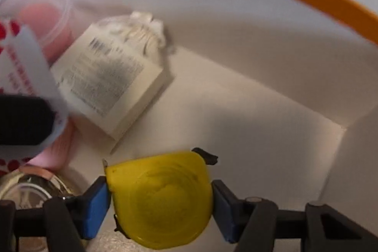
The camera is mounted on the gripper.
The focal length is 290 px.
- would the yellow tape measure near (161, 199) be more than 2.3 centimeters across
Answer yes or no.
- Yes.
